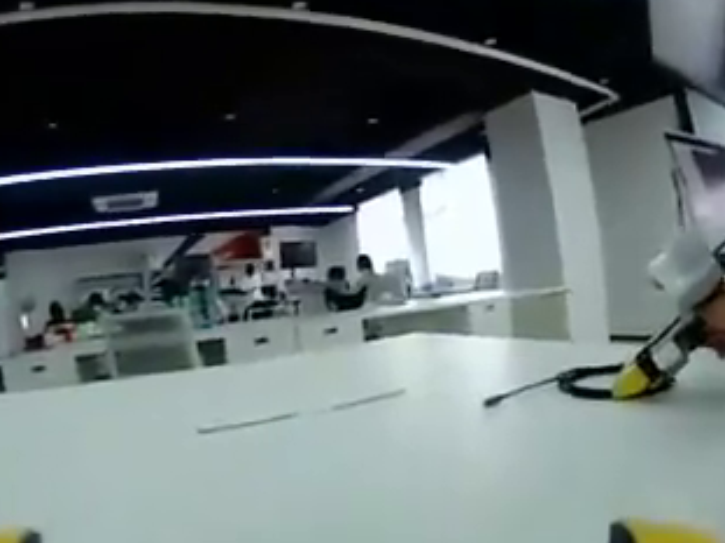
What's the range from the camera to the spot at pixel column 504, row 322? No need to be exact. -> ~12 feet
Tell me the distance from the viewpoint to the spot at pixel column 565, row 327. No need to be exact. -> ~14 feet
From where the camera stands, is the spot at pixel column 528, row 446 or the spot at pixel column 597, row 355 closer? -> The spot at pixel column 528, row 446
